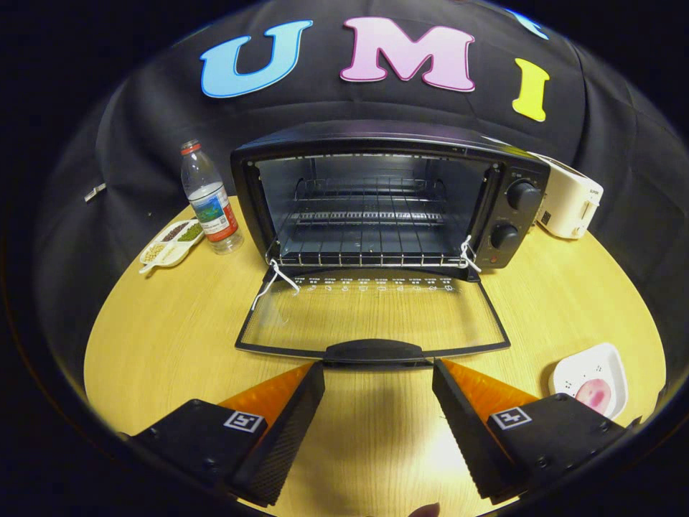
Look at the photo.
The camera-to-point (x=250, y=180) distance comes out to 21.3 cm.
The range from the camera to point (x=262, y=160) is 19.6 cm.
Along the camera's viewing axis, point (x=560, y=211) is 31.4 cm out.
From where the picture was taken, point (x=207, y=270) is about 34.4 cm away.
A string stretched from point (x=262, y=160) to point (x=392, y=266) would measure 18.5 cm.
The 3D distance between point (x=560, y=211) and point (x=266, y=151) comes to 51.5 cm.
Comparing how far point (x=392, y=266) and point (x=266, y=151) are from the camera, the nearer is point (x=266, y=151).
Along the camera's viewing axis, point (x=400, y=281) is 28.9 cm out.
